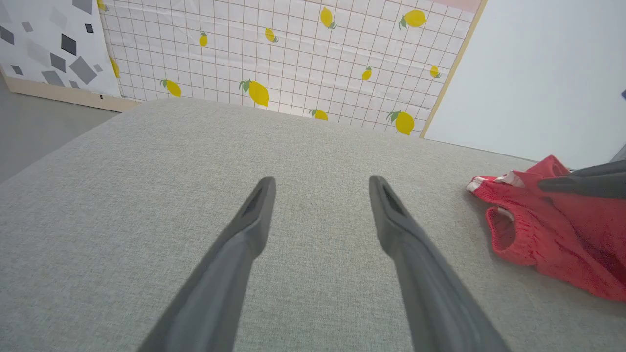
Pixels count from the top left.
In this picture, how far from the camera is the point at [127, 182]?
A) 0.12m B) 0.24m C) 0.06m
B
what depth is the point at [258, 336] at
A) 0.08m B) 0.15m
B
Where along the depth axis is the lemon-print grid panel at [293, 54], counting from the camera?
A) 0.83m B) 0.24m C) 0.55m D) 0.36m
A
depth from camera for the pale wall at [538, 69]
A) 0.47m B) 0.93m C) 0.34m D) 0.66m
B
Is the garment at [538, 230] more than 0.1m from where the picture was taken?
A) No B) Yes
B
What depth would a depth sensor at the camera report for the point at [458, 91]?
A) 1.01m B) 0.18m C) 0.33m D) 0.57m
A
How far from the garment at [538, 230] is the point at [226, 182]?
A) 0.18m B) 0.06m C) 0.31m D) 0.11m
C
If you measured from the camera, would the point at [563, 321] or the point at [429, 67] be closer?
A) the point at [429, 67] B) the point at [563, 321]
B
